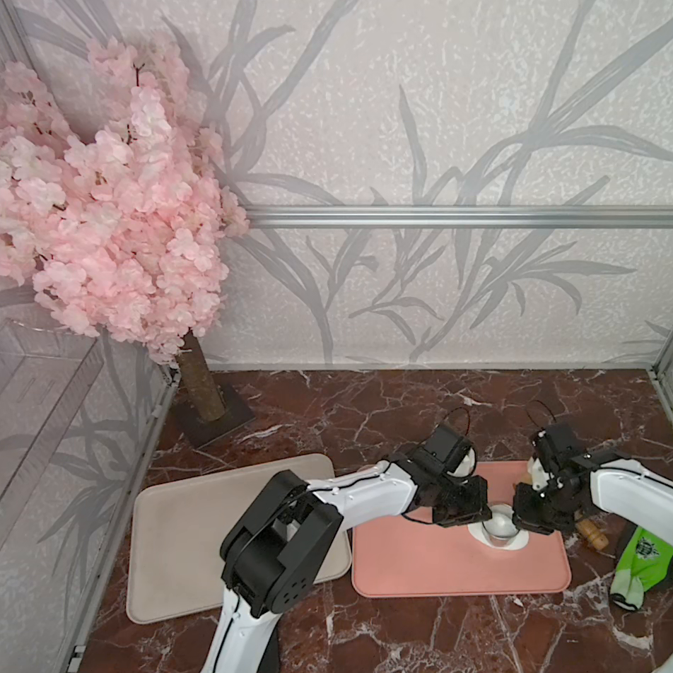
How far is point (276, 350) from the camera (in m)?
1.244
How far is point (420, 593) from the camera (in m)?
0.891
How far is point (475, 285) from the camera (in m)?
1.112
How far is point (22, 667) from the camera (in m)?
0.799
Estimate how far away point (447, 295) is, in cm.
112.9
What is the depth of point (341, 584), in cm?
90.0
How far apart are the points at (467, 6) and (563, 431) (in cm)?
62.7
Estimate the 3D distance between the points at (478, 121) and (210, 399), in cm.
73.1
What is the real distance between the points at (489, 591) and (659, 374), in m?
0.717
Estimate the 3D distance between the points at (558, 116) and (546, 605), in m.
0.815
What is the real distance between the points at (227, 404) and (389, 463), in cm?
56.2
